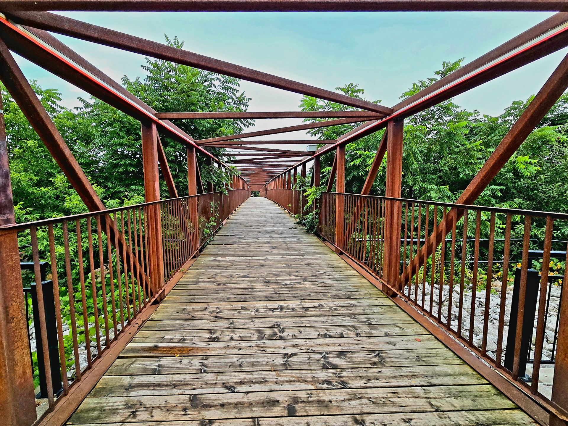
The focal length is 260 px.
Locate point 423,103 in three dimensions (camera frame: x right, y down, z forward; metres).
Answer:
(1.36, -1.07, 2.55)

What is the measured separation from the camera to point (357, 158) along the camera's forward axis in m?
7.14

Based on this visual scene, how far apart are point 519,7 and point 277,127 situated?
3585mm

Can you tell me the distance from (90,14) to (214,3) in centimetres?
160

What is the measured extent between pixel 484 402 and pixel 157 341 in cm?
228

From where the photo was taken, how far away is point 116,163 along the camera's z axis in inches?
294

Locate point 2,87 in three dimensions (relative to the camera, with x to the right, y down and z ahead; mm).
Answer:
(-8222, -3680, 7656)

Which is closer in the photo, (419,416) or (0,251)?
(0,251)

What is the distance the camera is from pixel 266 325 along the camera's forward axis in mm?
2373

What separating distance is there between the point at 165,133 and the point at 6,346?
302cm

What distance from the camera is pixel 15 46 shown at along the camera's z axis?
1.57 m

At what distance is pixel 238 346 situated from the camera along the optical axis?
2.04m

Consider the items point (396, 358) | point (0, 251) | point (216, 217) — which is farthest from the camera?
point (216, 217)

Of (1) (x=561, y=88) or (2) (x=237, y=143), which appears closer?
(1) (x=561, y=88)

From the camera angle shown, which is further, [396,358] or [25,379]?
[396,358]

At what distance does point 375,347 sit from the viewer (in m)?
2.05

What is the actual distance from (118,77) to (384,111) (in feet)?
27.6

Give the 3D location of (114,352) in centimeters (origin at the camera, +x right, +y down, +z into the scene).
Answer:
(-125, 103, 194)

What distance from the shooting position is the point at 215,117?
345cm

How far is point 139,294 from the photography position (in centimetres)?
235

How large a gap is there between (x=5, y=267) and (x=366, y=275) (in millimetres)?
3516

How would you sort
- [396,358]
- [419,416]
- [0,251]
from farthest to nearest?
[396,358] > [419,416] > [0,251]

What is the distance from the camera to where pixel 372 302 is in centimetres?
287
